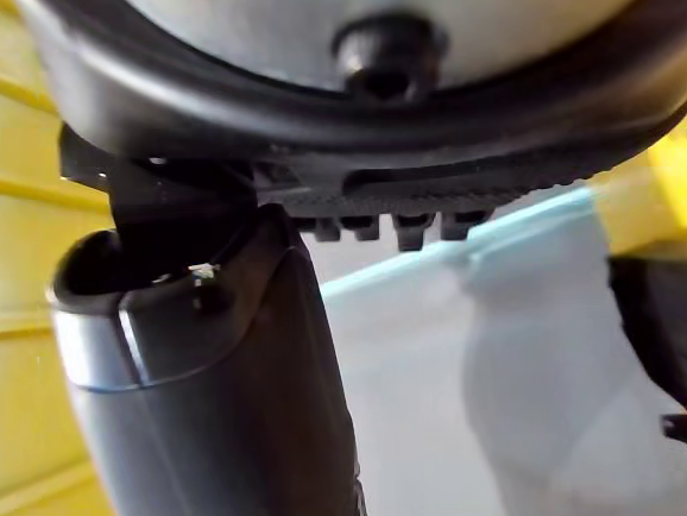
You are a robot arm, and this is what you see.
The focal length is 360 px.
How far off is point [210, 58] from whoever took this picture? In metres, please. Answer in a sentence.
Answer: The z-distance from the camera to point [210, 58] is 0.054 meters.
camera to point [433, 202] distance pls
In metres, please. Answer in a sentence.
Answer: In camera coordinates, point [433, 202] has a depth of 0.084 meters.
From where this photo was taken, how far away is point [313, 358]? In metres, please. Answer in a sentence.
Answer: Point [313, 358] has a depth from the camera of 0.080 meters.
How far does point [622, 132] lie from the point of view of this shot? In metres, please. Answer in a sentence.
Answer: From the lens, point [622, 132] is about 0.062 meters away.
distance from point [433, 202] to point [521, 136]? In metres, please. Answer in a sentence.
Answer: Point [433, 202] and point [521, 136] sit about 0.027 meters from each other.
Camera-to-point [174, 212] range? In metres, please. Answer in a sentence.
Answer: From the viewpoint of this photo, point [174, 212] is 0.068 meters away.
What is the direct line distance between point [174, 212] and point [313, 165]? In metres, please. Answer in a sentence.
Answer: The 3D distance between point [174, 212] and point [313, 165] comes to 0.028 meters.
